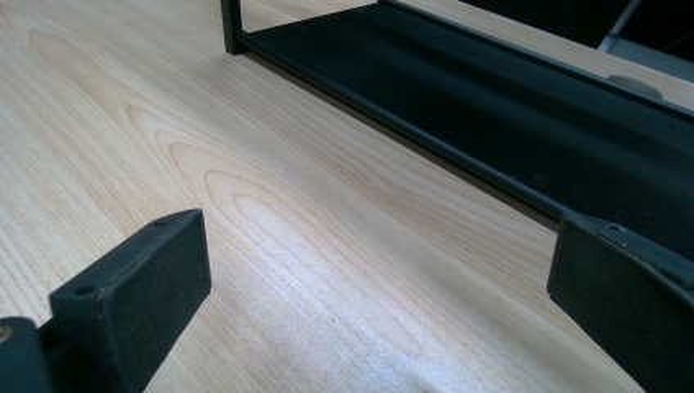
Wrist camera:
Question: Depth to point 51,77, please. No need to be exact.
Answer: ~301mm

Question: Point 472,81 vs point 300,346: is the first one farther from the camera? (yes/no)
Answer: yes

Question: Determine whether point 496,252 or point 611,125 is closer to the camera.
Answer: point 496,252

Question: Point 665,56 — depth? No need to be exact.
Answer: ~1137mm

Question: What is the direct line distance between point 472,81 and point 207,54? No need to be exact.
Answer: ~279mm

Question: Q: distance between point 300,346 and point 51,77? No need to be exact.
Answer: ~317mm

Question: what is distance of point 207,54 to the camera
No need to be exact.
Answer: ~371mm

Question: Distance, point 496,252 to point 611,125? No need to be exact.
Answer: ~222mm

